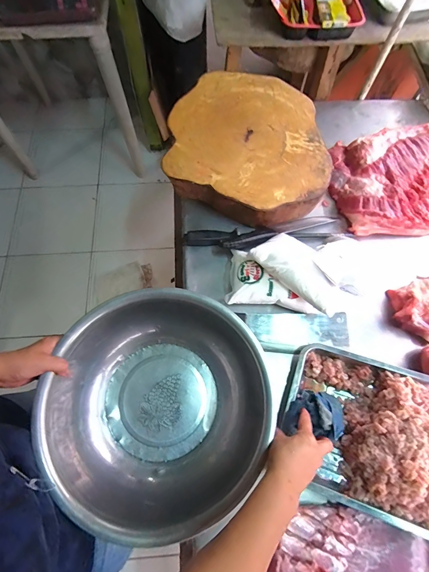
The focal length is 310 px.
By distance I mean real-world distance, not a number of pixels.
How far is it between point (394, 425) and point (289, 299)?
0.29 meters

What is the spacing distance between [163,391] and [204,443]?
125mm

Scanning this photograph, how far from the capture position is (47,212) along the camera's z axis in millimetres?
1573

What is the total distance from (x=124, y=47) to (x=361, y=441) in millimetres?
1542

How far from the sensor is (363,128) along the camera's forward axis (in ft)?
2.88

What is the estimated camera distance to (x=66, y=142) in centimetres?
169.8

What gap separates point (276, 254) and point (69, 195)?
1.35 m

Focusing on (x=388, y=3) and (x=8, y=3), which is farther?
(x=8, y=3)

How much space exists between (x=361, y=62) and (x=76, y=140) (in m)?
1.47

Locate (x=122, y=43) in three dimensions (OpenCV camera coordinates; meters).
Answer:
(-0.366, -0.964, 1.216)

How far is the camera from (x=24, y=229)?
1.54 metres

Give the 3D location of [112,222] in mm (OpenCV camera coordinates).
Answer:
(-499, -311, 1491)

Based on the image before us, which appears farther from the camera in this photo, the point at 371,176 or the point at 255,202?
the point at 371,176

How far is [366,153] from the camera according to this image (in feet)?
2.59

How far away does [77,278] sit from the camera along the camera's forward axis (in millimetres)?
1439

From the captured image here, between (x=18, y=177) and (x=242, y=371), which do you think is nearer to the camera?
(x=242, y=371)

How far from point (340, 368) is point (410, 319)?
0.19 m

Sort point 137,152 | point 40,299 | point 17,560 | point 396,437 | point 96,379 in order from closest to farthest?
point 17,560
point 396,437
point 96,379
point 40,299
point 137,152

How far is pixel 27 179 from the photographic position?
1.59 meters

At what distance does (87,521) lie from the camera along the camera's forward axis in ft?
1.39

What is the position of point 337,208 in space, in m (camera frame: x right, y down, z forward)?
(0.318, -0.201, 0.792)

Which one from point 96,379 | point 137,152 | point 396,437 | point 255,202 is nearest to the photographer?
point 396,437

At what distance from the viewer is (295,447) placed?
0.46m
